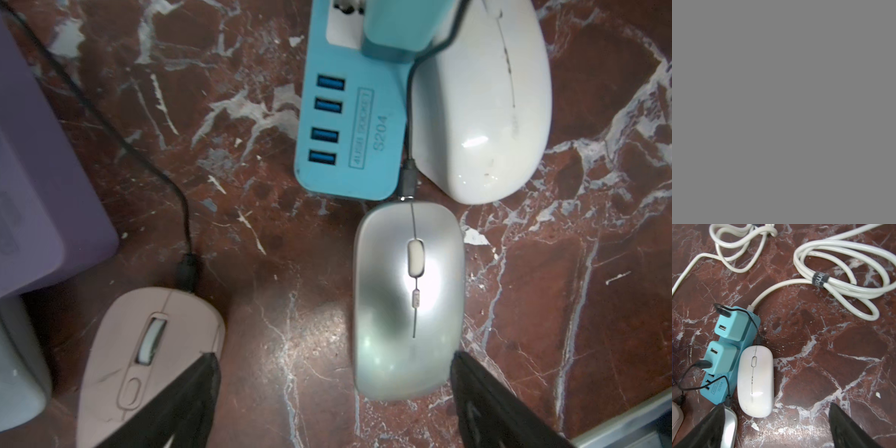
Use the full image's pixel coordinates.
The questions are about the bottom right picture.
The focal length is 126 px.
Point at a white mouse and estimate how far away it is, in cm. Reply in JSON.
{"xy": [756, 381], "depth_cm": 19.5}
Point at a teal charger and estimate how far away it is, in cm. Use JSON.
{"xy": [720, 356], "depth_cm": 17.4}
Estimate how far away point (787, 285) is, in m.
0.240
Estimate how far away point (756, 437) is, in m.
0.218
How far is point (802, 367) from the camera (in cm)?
21.4
